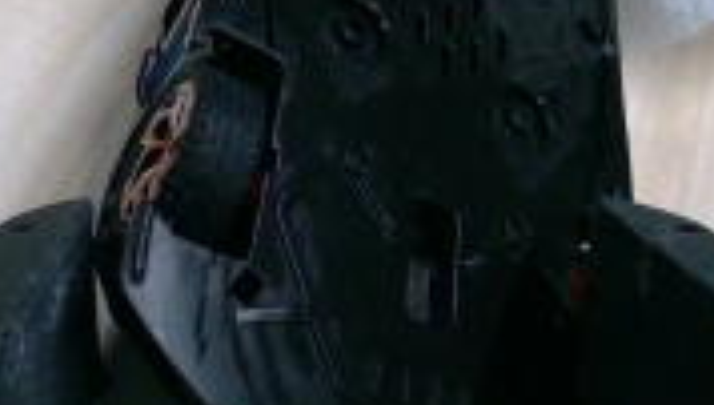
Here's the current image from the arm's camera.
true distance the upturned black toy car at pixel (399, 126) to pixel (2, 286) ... 4.5 centimetres.
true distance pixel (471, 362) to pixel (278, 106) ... 3.3 centimetres.
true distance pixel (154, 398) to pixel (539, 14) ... 7.1 centimetres.
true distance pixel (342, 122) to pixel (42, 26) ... 6.6 centimetres.
